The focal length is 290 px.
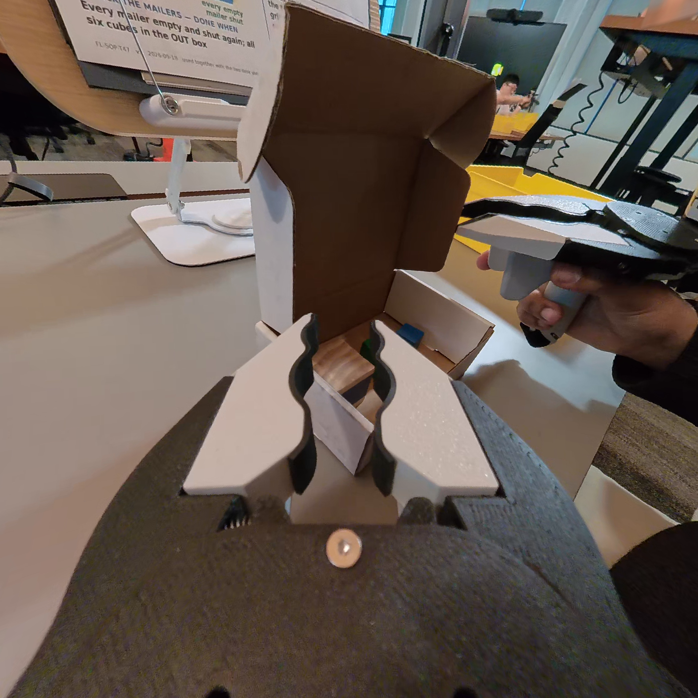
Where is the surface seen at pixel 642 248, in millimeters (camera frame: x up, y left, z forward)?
(62, -182, 182)

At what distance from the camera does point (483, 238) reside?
199 millimetres

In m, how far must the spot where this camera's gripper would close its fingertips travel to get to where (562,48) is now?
7.697

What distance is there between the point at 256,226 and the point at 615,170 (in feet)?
6.067

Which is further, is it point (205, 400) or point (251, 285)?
point (251, 285)

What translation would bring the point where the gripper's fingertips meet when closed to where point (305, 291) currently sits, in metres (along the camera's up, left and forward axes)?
(0.023, 0.028, 0.038)

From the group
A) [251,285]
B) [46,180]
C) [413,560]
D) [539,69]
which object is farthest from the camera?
[539,69]

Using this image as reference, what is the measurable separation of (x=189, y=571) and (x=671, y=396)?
0.351 m

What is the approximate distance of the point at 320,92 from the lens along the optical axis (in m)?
0.121

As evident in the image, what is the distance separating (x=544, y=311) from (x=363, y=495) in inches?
8.20

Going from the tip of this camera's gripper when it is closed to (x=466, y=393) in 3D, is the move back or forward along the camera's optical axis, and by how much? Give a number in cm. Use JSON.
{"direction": "back", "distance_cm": 6.4}

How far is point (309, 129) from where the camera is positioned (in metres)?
0.138

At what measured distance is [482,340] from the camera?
9.51 inches

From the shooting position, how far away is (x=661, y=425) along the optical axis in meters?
1.326

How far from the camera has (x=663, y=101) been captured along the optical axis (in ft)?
3.797

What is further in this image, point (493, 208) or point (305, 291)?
point (493, 208)

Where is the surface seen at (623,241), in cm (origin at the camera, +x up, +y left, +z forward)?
(6.8, -17.5, 18.6)

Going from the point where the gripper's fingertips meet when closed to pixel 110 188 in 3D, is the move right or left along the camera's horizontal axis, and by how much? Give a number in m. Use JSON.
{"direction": "left", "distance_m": 0.345}

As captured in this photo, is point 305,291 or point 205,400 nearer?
point 205,400

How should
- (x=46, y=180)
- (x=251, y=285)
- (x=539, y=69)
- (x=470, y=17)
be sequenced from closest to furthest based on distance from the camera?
(x=251, y=285)
(x=46, y=180)
(x=539, y=69)
(x=470, y=17)

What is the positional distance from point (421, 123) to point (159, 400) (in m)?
0.243

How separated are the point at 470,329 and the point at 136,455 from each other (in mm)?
252

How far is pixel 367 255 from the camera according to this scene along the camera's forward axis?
0.728 ft

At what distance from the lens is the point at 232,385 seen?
0.299 feet

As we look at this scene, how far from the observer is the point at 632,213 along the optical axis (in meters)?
0.209

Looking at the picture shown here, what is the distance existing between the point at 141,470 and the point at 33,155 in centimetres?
258.0

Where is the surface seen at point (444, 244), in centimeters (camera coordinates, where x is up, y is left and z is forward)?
(7.9, -7.2, 22.3)
